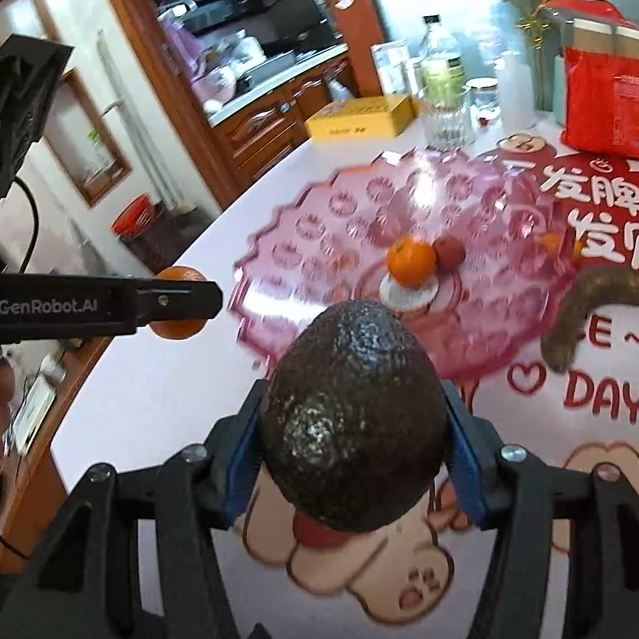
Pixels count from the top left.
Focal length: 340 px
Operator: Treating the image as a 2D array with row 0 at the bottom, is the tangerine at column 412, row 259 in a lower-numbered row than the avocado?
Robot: no
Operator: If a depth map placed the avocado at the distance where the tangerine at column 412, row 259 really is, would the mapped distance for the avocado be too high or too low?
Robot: too high
